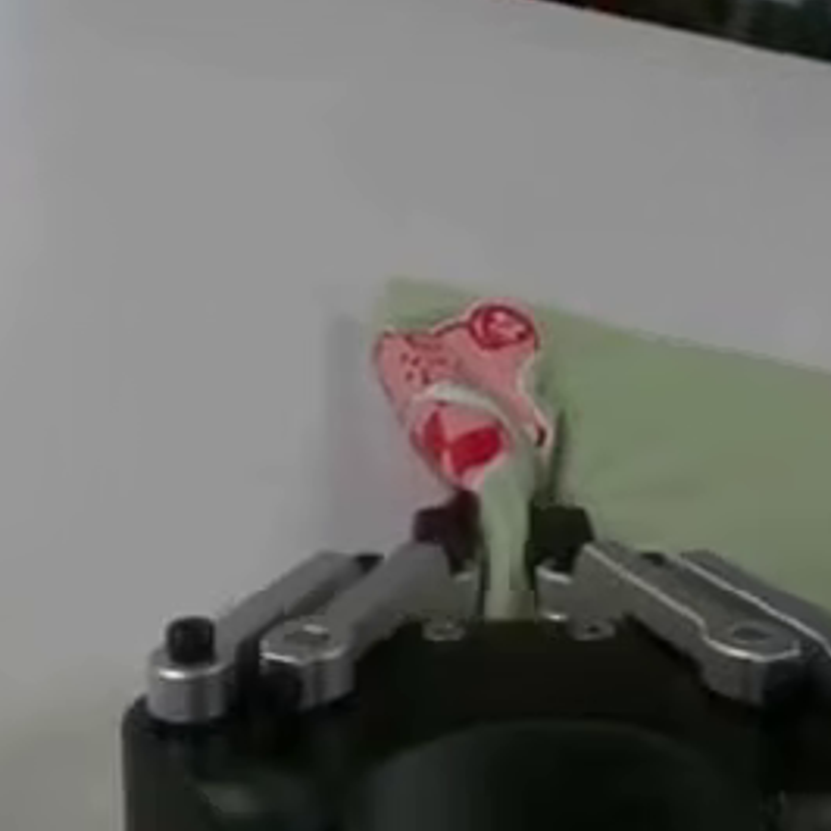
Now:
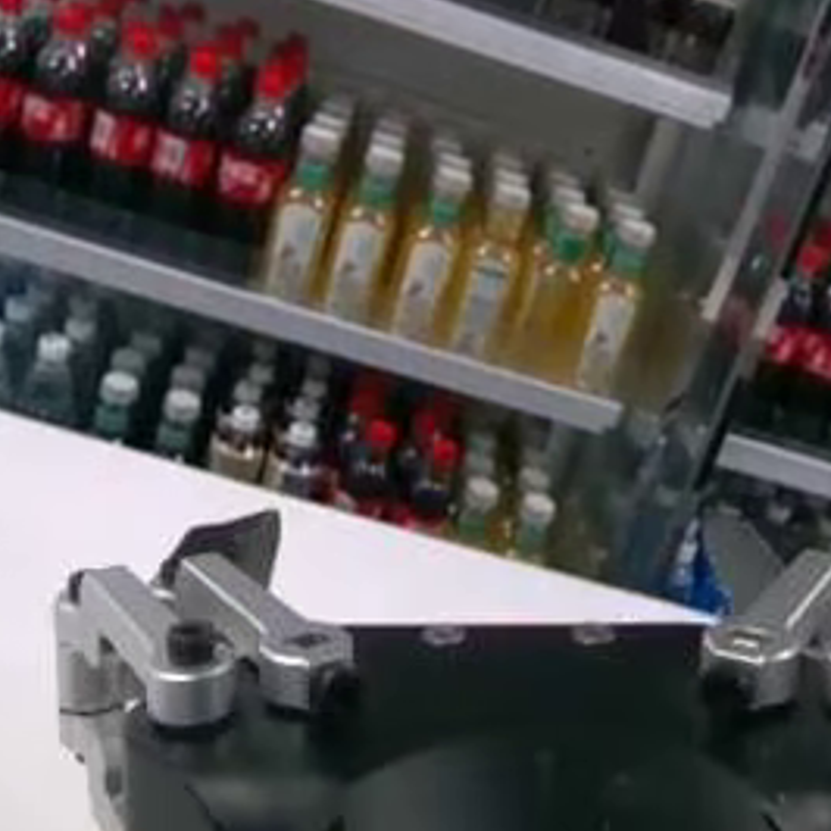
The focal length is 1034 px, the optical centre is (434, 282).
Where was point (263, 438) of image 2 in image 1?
hidden
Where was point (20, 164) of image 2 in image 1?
out of view
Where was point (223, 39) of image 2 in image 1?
out of view
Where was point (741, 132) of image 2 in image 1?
out of view
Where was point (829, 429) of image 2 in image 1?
out of view
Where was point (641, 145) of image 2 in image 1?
out of view
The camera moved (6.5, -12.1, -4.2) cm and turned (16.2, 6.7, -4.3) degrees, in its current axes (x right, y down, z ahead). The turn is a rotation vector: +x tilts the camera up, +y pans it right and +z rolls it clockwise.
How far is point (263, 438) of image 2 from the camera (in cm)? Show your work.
Same point in image 1: hidden, so can't triangulate
Estimated depth ≈ 120.7 cm
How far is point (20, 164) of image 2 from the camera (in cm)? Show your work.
Same point in image 1: out of view, so can't triangulate
Estimated depth ≈ 110.4 cm
